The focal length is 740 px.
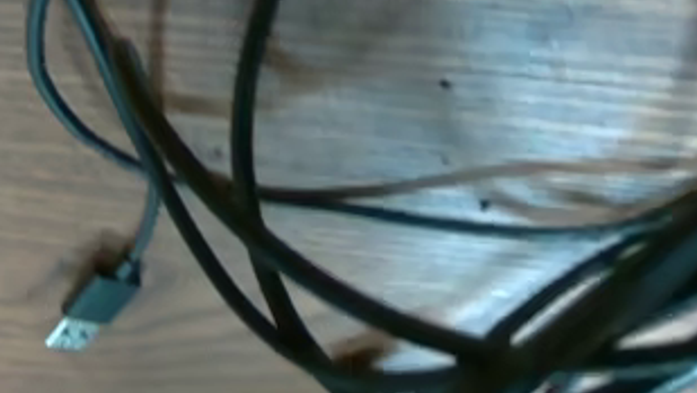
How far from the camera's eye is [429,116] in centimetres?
16.9

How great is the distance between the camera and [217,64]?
169mm

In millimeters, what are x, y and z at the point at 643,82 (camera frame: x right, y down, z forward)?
(64, -25, 155)

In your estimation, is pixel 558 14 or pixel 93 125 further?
pixel 93 125

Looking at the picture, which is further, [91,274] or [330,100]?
[91,274]

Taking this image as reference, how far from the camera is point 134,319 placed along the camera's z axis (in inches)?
9.22

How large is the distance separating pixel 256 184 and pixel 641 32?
9.7 cm

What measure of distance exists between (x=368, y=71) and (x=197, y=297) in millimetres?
96

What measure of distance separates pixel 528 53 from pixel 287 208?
7.5cm

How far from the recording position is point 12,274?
0.229m

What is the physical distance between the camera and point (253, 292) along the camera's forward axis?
0.217m

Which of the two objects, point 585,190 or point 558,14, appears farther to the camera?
point 585,190

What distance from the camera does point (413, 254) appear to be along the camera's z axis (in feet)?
0.651

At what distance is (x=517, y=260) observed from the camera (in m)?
0.194

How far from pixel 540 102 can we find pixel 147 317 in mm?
139

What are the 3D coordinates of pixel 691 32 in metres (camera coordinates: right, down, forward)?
(0.071, -0.034, 0.146)

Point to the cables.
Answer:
(565, 306)

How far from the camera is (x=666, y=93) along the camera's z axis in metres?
0.156
